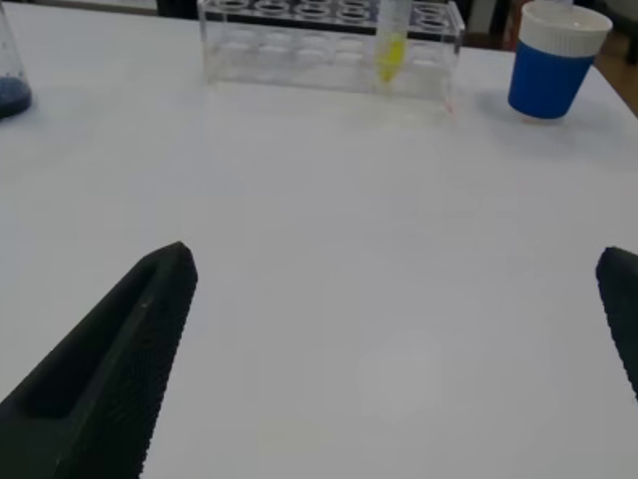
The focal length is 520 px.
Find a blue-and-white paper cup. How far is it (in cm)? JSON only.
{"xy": [563, 31], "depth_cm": 43.0}
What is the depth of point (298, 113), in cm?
47.1
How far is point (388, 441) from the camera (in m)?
0.241
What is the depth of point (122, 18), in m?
0.603
